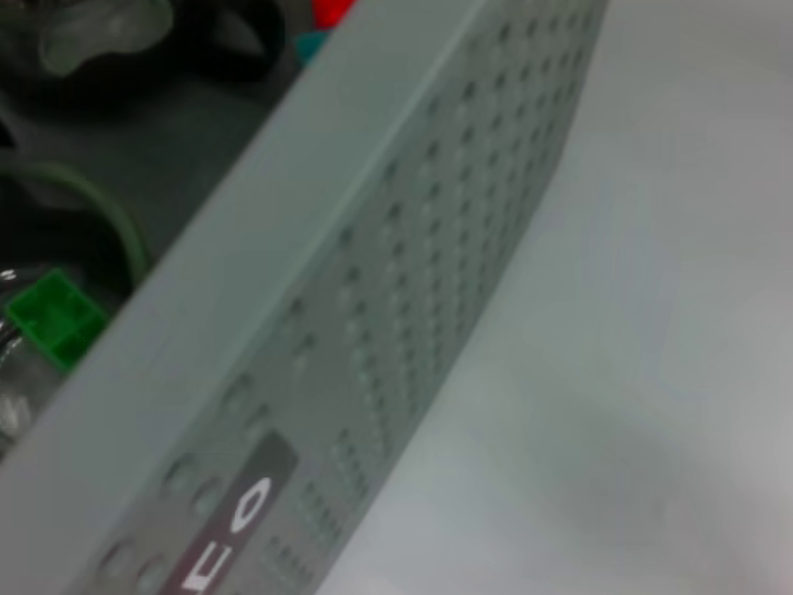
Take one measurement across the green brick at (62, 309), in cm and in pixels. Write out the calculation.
Actual size ≈ 1.6 cm
Opposite edges: (33, 342), (81, 289)
Size in pixels = √((81 − 33)² + (342 − 289)²) = 72 px
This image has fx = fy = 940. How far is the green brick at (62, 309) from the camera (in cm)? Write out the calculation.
Distance from the camera = focal length × actual size / size in pixels = 940 × 1.6 / 72 = 20.9 cm
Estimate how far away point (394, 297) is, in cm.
13.7
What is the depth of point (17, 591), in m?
0.07
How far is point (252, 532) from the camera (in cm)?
12.8
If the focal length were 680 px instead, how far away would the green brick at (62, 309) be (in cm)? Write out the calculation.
Distance from the camera = focal length × actual size / size in pixels = 680 × 1.6 / 72 = 15.1 cm
